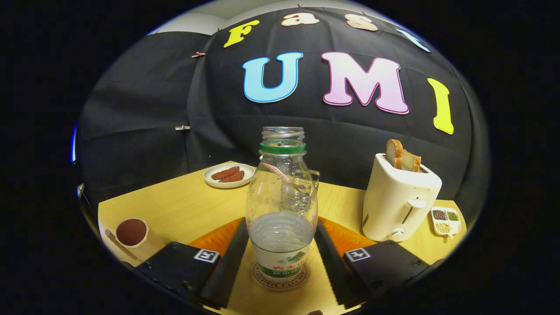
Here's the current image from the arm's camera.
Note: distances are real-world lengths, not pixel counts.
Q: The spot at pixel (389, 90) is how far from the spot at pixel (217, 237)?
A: 61.9 centimetres
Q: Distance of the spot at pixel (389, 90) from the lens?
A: 34.2 centimetres
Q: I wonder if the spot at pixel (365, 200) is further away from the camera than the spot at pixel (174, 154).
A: no
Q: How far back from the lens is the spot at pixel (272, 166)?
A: 9.5 centimetres
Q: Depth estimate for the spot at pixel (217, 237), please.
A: 9.4 centimetres
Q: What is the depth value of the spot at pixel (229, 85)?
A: 64.5 centimetres
